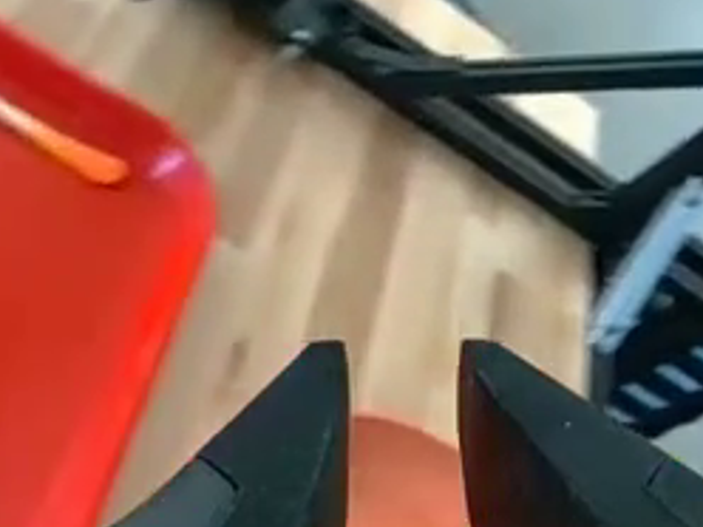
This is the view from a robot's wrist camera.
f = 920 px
[request] Find the depth of pixel (4, 378).
[reply] 0.453 meters.
[request] What depth would a depth sensor at the camera report for pixel (542, 230)?
[reply] 0.774 meters.
[request] What's the camera depth reading for pixel (182, 256)?
[reply] 0.532 meters.
[request] How far is pixel (236, 157) from where the picture was taken?
[reply] 0.619 meters.
[request] Pixel (276, 80) is how far from the camera?
[reply] 0.680 meters.
[request] How far is pixel (358, 160) from me, looking through this camera?
[reply] 0.688 meters.
